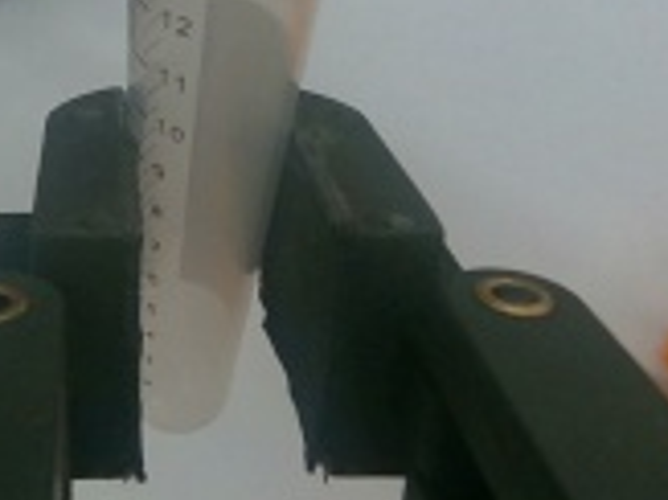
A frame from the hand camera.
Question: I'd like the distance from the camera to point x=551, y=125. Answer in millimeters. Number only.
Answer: 289

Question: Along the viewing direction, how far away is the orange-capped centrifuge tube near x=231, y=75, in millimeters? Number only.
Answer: 74

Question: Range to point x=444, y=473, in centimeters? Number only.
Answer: 8.0

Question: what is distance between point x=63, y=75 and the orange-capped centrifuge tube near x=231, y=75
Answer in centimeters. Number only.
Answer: 22.6

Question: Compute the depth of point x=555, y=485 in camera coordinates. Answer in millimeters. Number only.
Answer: 60

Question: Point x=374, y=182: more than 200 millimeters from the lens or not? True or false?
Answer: False.

